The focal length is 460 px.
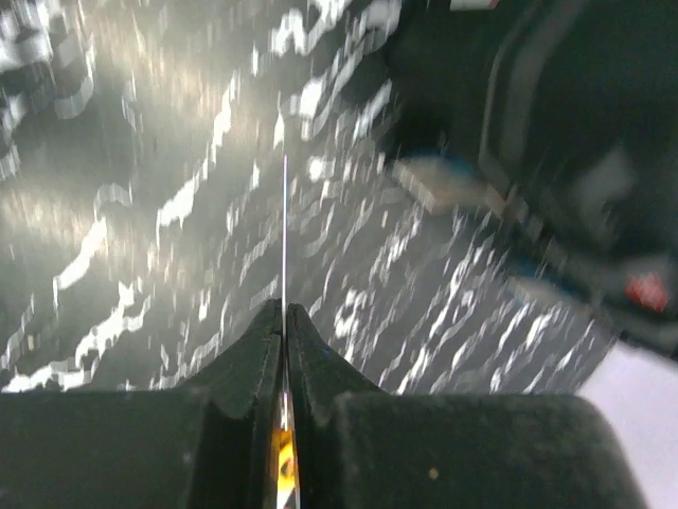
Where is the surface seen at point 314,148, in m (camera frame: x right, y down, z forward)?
(-0.018, -0.073, 0.318)

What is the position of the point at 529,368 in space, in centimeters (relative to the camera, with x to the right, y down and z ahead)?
(25.0, 15.1, 63.2)

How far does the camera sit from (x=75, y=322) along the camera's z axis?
0.909 feet

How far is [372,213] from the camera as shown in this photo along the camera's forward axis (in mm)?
371

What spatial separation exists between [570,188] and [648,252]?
81 mm

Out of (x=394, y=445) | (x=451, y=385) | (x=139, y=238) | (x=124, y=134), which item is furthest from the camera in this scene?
(x=451, y=385)

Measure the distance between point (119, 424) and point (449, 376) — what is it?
0.542 meters

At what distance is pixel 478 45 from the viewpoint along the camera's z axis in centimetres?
24.0

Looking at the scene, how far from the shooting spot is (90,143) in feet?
0.788

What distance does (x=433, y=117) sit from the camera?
31.3 cm

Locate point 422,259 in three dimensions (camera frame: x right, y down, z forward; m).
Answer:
(0.074, 0.004, 0.427)

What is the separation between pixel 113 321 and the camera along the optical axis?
0.291m

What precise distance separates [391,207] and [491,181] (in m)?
0.116

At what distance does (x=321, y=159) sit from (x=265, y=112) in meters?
0.055

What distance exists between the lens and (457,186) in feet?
1.108

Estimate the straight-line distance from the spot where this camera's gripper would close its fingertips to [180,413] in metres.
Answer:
0.117

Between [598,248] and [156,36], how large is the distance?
10.99 inches

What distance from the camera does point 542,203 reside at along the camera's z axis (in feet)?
0.869

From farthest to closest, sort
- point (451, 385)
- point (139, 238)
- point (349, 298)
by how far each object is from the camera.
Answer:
1. point (451, 385)
2. point (349, 298)
3. point (139, 238)

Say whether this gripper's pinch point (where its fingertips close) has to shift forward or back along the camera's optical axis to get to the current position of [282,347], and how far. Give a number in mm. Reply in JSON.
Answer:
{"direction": "back", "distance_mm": 42}

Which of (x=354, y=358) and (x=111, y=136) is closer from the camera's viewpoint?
(x=111, y=136)

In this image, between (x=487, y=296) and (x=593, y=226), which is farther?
(x=487, y=296)

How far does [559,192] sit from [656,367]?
2.202 ft

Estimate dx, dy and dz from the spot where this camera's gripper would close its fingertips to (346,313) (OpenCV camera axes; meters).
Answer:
(0.024, 0.032, 0.257)

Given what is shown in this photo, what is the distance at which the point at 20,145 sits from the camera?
22.2 cm

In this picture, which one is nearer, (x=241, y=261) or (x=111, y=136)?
(x=111, y=136)

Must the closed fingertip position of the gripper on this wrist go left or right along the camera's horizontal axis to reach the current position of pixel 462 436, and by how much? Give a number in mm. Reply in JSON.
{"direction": "right", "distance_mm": 27}
